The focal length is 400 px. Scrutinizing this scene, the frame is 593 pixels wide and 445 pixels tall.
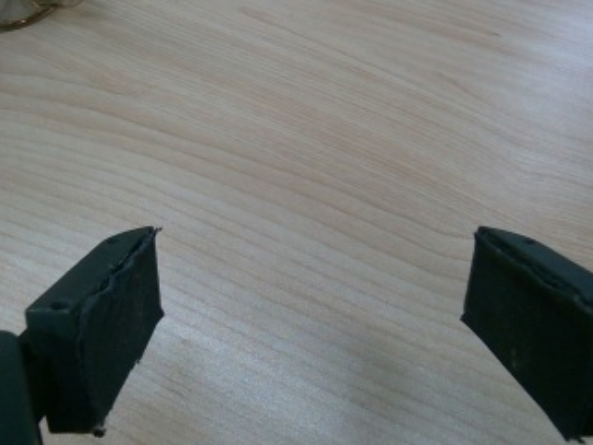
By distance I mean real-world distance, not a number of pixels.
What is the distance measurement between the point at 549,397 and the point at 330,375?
0.207 feet

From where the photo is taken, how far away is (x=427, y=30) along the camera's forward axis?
0.236m

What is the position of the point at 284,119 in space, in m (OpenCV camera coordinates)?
(-0.006, -0.047, 0.183)

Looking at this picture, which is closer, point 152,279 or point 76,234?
point 152,279

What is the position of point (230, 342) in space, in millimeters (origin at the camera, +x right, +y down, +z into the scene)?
(-21, 38, 127)

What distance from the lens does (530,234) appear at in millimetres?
165

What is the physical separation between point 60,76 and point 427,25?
20.2cm

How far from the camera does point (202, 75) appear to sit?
194mm

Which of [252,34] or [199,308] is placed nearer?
[199,308]

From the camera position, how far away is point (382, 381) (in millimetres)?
126

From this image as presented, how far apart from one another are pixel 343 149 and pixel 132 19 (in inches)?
5.43

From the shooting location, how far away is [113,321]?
0.231 feet

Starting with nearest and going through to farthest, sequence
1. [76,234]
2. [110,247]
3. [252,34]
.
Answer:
[110,247] → [76,234] → [252,34]

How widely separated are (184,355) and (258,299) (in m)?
0.029

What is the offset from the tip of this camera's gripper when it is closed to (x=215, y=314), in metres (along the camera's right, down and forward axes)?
(-0.030, 0.024, 0.018)

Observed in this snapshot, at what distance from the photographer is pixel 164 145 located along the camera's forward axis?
16.7 centimetres

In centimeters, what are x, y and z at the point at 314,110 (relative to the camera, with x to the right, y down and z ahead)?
(0.8, -5.2, 18.9)

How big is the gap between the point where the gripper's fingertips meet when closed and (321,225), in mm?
43

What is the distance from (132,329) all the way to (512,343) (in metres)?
0.078

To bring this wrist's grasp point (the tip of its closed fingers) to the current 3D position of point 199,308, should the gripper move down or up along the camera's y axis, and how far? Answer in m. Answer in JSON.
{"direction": "down", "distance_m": 0.022}

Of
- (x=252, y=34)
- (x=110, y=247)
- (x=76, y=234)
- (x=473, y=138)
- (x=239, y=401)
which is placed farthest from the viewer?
(x=252, y=34)

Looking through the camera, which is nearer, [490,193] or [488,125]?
[490,193]

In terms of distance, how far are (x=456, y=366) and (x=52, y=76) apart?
8.14 inches

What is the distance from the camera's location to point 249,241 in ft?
0.482

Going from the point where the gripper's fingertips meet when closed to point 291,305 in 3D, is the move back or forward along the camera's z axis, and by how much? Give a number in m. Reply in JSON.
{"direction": "forward", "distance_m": 0.023}

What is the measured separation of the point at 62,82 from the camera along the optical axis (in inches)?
7.09

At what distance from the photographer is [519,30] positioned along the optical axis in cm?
24.7
